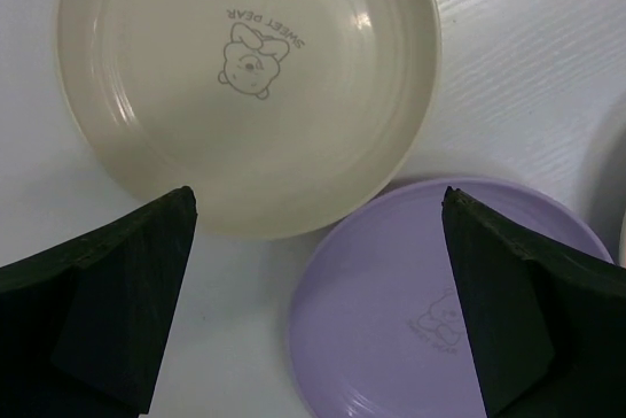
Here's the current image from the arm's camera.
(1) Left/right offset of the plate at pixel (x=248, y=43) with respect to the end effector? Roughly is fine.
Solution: Estimate: 4 cm left.
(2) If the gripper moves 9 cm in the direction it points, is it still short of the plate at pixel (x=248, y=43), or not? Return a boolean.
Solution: True
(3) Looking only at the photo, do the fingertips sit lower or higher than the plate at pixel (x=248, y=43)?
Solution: The fingertips are lower in the photo.
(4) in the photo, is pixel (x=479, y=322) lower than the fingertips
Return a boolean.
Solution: True.
